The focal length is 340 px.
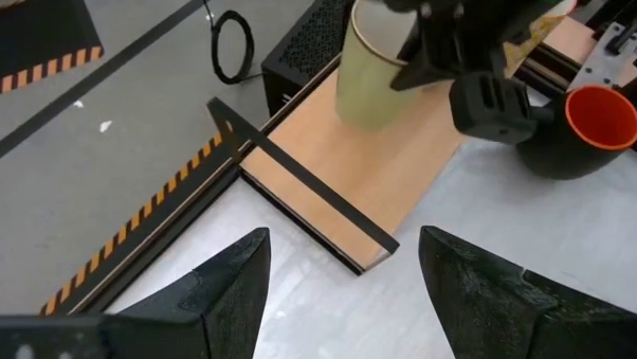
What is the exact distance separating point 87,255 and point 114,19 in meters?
1.141

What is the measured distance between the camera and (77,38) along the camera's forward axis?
1.588 meters

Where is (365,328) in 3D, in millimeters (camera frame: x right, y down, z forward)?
(56, 177, 404)

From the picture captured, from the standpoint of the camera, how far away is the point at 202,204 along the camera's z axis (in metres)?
0.435

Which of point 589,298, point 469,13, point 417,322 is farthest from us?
point 417,322

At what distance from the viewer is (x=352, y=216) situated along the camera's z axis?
10.52 inches

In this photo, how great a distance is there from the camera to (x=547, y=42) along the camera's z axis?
0.574m

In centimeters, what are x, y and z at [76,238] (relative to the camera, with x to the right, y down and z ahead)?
(-89.6, 22.0, 124.5)

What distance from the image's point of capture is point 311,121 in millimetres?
448

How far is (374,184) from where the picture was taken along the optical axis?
42.0cm

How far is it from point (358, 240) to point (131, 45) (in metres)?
1.661

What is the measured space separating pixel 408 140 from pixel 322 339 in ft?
0.875

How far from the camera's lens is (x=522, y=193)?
47.7 centimetres

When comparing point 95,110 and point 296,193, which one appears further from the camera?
point 95,110

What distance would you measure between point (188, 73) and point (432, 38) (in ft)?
4.932

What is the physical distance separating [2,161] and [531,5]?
1804 millimetres

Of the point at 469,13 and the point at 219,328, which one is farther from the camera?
the point at 469,13

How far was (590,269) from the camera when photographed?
0.442 m

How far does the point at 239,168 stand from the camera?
17.68 inches

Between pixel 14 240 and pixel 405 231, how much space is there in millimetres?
1472

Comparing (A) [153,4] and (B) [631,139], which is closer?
(B) [631,139]

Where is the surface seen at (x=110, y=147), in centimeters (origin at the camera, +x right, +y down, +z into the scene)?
(-85.3, -13.0, 138.7)

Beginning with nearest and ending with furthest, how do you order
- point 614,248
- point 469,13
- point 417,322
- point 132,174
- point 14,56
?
1. point 469,13
2. point 417,322
3. point 614,248
4. point 132,174
5. point 14,56
